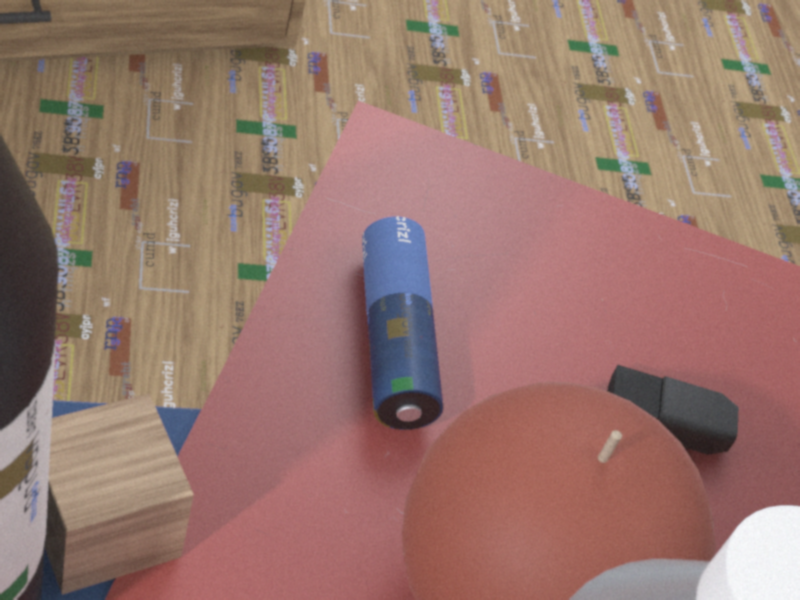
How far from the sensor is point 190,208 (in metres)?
1.340

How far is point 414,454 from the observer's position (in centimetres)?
42.1

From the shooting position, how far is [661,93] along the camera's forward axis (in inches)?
63.53

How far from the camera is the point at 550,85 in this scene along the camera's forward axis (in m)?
1.579

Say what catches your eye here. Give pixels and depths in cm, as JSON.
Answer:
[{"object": "block", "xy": [113, 494], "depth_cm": 35.2}]

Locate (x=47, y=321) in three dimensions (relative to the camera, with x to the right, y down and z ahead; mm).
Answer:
(-66, 4, 260)

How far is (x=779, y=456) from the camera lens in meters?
0.452

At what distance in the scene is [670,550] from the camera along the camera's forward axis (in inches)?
13.22

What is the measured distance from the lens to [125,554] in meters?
0.366

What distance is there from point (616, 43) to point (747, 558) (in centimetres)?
148.3

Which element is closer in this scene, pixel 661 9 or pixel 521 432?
pixel 521 432

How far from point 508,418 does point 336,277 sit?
12.5cm

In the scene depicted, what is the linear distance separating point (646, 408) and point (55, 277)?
0.756 ft

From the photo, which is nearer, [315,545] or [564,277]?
[315,545]

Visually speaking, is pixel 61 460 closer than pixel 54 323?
No

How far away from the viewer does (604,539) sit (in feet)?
1.083

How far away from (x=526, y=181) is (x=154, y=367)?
757 mm

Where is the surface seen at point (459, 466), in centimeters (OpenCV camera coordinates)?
(1.5, 4.1, 34.6)
